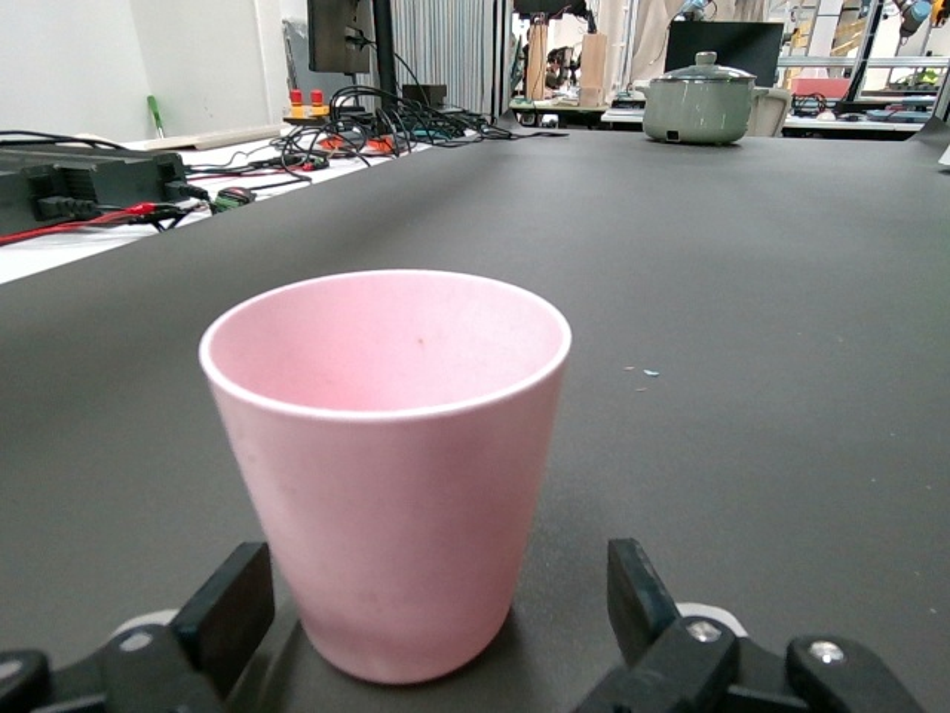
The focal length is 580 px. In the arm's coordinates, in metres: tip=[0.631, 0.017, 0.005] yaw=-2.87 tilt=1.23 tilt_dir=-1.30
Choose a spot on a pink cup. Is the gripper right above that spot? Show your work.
Pink cup: pixel (388, 400)
Spot straight below the gripper: (443, 582)
Offset right in the picture ≈ -0.015 m
Offset up in the picture ≈ 0.020 m
Picture right, in the arm's axes = (cos(yaw), sin(yaw)) = (cos(-2.87), sin(-2.87)) = (-0.963, -0.268)
Picture up, in the arm's axes = (-sin(yaw), cos(yaw)) = (0.268, -0.963)
Move = offset right * picture right + offset up * picture up = -0.015 * (-0.963, -0.268) + 0.020 * (0.268, -0.963) = (0.020, -0.015) m
Target = tip + move = (0.631, 0.017) + (0.020, -0.015) = (0.651, 0.002) m
Distance to move = sqrt(0.020^2 + (-0.015)^2) = 0.025 m
Lined up (within 0.02 m)? 0.025 >= 0.02, so no
